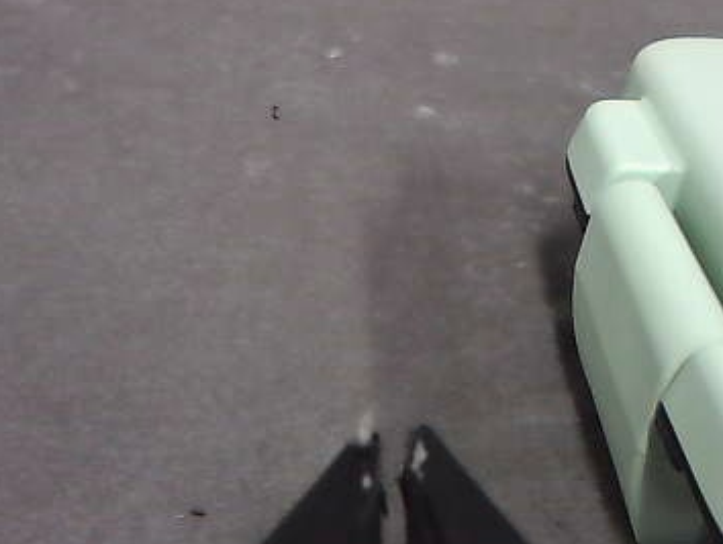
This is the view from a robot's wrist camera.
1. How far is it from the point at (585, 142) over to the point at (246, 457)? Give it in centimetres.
14.5 cm
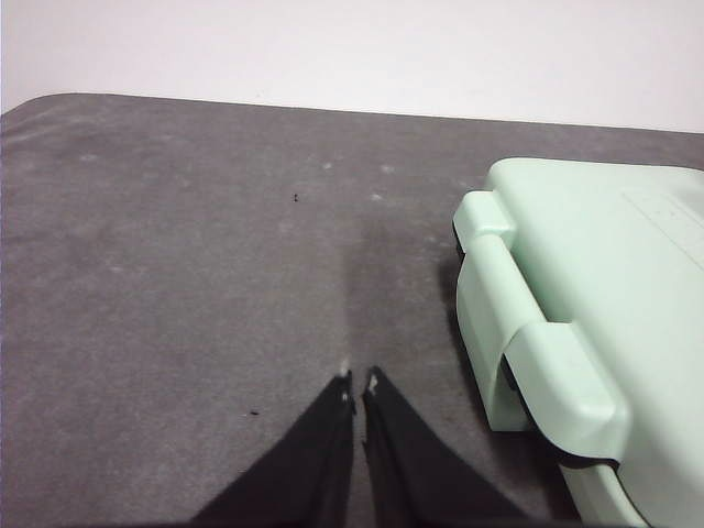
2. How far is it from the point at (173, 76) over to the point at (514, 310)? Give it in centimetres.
58.4 cm
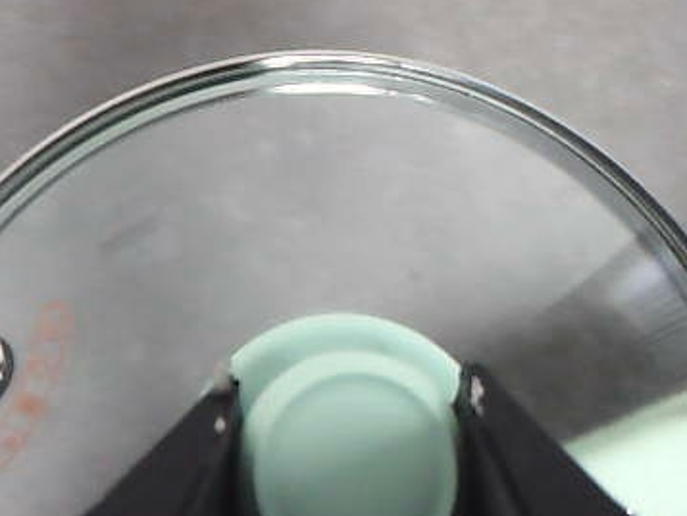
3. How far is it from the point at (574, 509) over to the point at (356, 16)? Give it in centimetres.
35.4 cm
